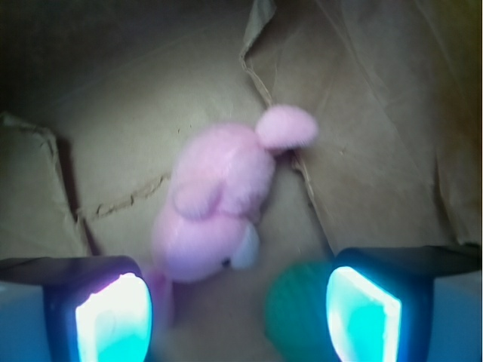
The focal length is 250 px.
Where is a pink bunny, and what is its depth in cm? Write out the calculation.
Location: (204, 230)
Edges: (175, 165), (260, 207)
Apparent size = sqrt((260 - 175)^2 + (207 - 165)^2) = 95 px
Actual size: about 3.4 cm
Distance = focal length * actual size / apparent size = 250 * 3.4 / 95 = 8.9 cm
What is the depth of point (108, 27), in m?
0.11
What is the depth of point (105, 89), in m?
0.12
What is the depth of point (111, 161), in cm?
12.0
